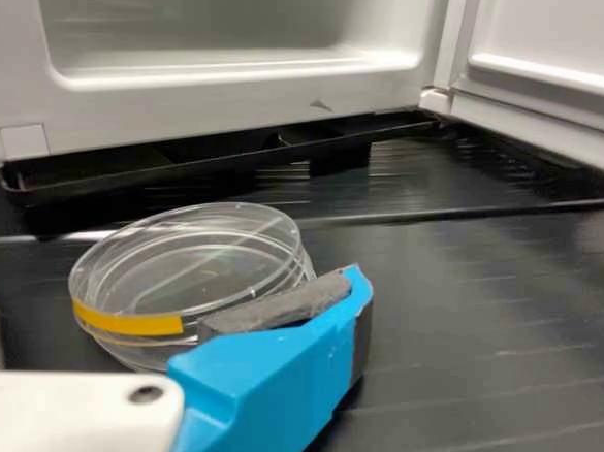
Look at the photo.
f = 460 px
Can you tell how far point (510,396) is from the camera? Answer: Around 164 millimeters.
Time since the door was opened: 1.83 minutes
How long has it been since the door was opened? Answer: It has been 1.83 minutes since the door was opened.
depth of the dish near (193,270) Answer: Around 215 millimeters.
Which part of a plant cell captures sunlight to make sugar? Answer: The chloroplast
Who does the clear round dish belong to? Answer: I can't tell from the photo who owns the dish.
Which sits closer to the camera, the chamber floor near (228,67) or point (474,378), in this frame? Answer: Point (474,378).
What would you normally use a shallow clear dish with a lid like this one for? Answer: Growing or holding lab samples
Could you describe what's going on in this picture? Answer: A blue gripper with grey pads is beside a clear round dish that has a strip of yellow-orange tape on its side. Behind it is a white appliance with its door open, and the surface underneath is black and shiny.
